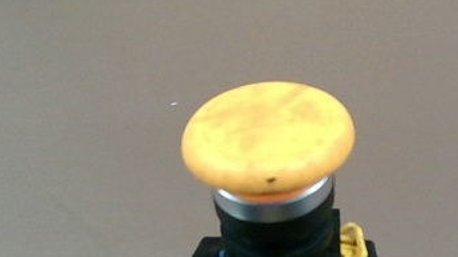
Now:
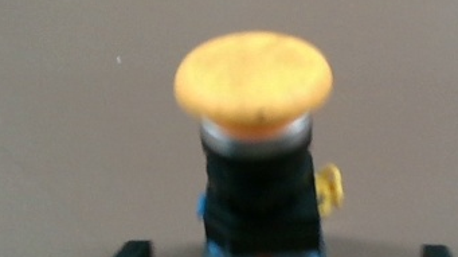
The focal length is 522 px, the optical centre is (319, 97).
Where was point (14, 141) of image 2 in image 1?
[81, 204]
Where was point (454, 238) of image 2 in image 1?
out of view
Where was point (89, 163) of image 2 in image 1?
[149, 232]
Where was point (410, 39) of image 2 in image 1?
out of view
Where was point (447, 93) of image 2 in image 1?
out of view
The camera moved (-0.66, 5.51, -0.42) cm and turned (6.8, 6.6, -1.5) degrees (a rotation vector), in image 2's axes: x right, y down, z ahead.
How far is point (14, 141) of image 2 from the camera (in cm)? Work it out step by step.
In image 1: (81, 204)
Lens distortion: small
With the camera's turn undone = (81, 204) rotated by (-6.8, -6.6, 1.5) degrees = (-10, 272)
Disparity in y = 272 - 141 = 131 px
Pixels from centre = 272 - 97 = 175 px
Depth = (focal length · move down - pixels from centre · move ahead) / disparity = (522 · 5.51 - 175 · (-0.42)) / 131 = (2876.22 - (-73.5)) / 131 = 2949.72 / 131 = 22.5 cm
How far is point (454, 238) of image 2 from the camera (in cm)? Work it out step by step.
In image 1: out of view, so can't triangulate
Depth by eye ≈ 17.6 cm
